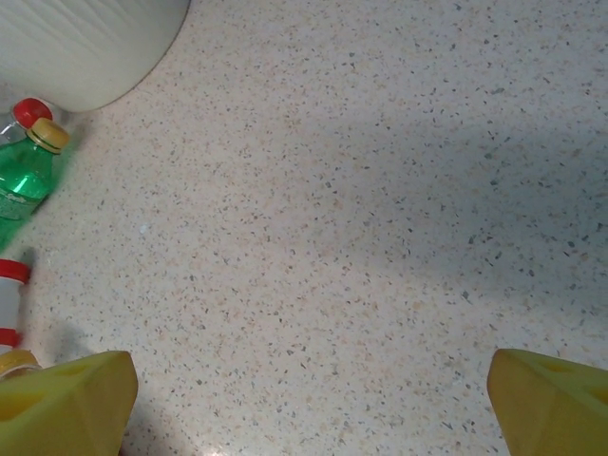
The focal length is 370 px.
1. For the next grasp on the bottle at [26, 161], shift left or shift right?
left
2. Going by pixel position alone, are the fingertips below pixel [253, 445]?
no
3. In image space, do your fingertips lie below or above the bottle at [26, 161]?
below
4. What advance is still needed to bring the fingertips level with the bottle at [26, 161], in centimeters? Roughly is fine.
27
